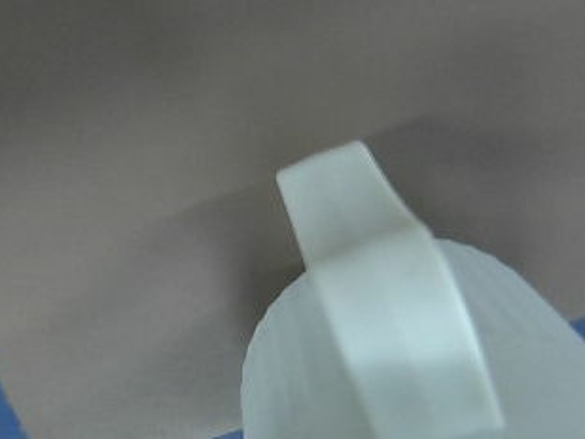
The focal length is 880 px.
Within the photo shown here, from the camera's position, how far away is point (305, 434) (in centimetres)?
15.0

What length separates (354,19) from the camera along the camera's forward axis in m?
0.20

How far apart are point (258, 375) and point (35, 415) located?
0.07 meters

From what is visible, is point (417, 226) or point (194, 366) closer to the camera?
point (417, 226)

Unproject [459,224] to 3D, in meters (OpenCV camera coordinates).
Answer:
(0.041, 0.001, 0.223)

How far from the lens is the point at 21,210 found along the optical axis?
20.3cm

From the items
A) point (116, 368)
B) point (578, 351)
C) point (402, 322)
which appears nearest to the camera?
point (402, 322)

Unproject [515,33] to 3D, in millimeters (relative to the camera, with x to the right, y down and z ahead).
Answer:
(50, -42, 208)

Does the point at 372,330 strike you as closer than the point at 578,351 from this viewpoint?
Yes

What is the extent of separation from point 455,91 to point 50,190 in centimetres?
9.7

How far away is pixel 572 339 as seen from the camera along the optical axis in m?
0.18

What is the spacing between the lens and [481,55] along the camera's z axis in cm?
20.9

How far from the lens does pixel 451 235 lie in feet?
0.73

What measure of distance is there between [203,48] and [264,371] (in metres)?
0.07

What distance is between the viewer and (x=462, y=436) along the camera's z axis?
0.425 ft

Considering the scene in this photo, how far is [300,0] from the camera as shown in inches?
7.76

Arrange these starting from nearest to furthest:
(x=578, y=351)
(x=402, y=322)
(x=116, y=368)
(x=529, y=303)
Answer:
(x=402, y=322)
(x=578, y=351)
(x=529, y=303)
(x=116, y=368)

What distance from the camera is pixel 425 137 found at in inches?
8.41

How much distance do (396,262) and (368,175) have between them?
6.7cm

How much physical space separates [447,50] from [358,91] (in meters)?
0.02

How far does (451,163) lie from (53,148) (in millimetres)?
94

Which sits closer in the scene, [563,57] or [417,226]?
[417,226]

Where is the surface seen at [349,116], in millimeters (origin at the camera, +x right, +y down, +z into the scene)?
(13, -24, 208)
